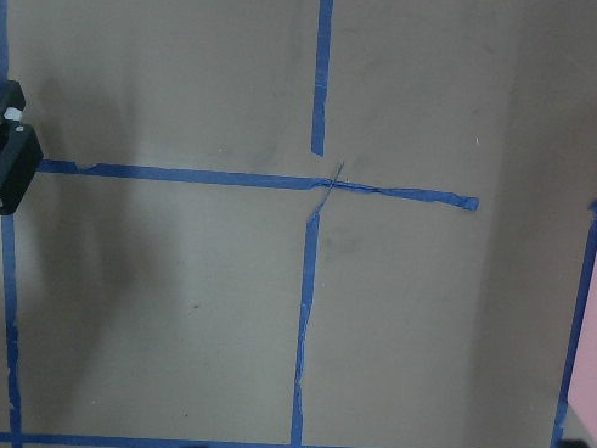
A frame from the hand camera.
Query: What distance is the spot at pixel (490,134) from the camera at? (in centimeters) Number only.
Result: 44.5
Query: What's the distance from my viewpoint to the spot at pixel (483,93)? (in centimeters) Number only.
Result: 44.0
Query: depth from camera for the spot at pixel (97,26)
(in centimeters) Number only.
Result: 43.9
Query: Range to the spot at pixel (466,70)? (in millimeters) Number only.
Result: 437
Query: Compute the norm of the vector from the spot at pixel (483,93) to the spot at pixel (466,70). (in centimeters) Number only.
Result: 2.2
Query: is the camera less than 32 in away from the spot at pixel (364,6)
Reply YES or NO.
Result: YES.
